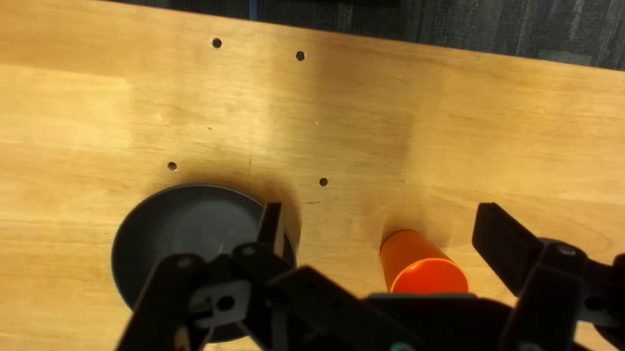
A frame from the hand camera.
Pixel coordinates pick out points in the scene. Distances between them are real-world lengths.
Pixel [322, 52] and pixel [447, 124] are 15.2 cm apart.
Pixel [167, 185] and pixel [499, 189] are 37.0 cm apart.
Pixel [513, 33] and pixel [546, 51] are 13.9 cm apart.
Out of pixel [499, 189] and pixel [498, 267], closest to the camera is pixel [498, 267].
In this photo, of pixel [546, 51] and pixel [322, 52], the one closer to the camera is pixel [322, 52].
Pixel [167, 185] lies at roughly 38.8 cm from the camera.
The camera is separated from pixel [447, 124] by 38.2 cm.
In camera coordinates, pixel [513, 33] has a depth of 119.2 cm.
